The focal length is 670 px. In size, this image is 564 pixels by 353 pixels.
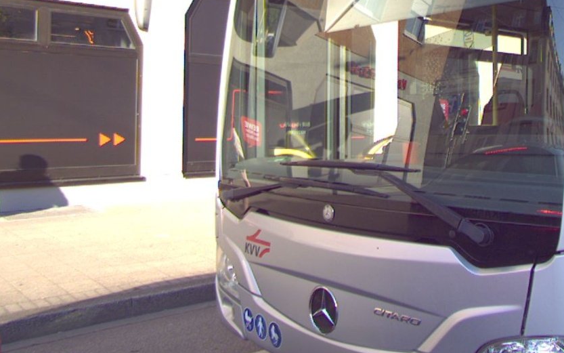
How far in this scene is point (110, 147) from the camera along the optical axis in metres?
9.93

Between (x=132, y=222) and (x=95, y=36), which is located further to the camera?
(x=95, y=36)

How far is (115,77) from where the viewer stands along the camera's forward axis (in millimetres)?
9879

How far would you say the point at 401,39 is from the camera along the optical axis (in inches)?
197

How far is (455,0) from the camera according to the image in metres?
2.85

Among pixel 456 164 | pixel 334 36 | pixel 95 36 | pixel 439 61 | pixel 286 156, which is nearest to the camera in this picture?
pixel 456 164

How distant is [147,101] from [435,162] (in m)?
7.24

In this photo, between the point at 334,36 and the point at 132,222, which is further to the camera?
the point at 132,222

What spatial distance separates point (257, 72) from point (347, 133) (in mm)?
893

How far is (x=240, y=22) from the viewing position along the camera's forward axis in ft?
13.0

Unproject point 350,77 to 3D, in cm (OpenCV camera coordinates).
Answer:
(49, -68, 475)

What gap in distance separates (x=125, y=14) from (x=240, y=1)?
6357 mm

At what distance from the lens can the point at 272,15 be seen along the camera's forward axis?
13.7 feet

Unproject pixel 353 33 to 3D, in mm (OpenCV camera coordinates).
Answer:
(500, -962, 4636)

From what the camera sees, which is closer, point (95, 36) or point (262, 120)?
point (262, 120)

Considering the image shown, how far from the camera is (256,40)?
13.7 feet

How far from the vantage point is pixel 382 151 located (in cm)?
336

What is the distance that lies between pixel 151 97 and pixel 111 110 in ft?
1.99

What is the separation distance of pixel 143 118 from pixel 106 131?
651 mm

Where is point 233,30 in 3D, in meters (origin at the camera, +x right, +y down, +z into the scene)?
(-0.29, -0.85, 4.03)

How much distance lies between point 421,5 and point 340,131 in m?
1.75

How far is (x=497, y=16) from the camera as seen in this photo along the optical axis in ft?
18.7

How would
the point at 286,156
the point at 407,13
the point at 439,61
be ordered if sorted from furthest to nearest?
1. the point at 286,156
2. the point at 439,61
3. the point at 407,13
